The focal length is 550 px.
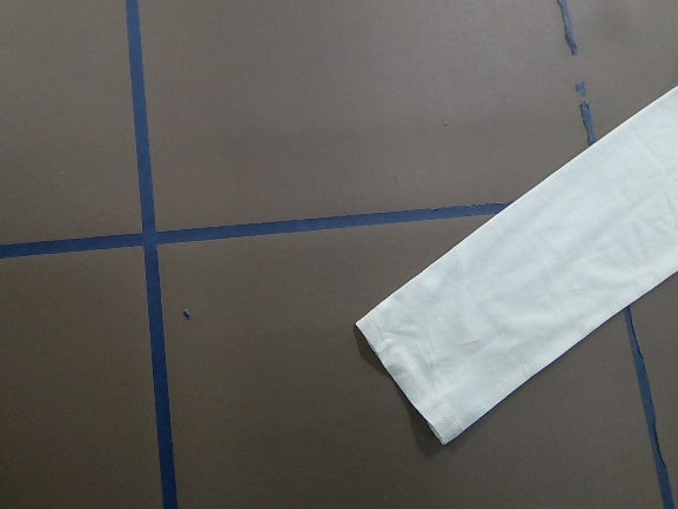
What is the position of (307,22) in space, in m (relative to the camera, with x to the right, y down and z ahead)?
(-0.028, -0.203, 0.476)

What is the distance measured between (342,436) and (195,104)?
0.948 feet

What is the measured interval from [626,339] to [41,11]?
56.2 cm

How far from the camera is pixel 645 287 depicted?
49.5cm

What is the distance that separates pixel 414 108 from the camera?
1.581 feet

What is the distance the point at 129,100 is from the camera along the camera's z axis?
0.43 m

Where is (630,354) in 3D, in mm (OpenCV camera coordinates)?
(253, 87, 481)

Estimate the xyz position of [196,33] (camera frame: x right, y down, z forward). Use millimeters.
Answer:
(-119, -185, 454)

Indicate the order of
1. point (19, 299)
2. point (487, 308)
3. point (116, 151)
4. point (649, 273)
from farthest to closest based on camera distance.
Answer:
point (649, 273)
point (487, 308)
point (116, 151)
point (19, 299)

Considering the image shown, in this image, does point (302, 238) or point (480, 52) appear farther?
point (480, 52)

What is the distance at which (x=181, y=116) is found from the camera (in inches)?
17.28

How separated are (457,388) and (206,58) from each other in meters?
0.34

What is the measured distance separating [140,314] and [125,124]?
0.15 metres

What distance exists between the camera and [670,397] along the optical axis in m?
0.48

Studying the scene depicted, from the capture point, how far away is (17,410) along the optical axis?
377mm

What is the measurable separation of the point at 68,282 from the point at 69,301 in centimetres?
1.4

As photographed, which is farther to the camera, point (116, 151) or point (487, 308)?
point (487, 308)

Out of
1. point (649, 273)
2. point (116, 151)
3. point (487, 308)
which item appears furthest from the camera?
point (649, 273)

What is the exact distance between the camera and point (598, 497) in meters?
0.45

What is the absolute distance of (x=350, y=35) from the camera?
0.48 m

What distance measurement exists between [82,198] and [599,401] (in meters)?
0.45

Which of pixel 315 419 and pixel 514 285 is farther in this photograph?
pixel 514 285

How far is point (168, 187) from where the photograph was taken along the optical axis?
427mm
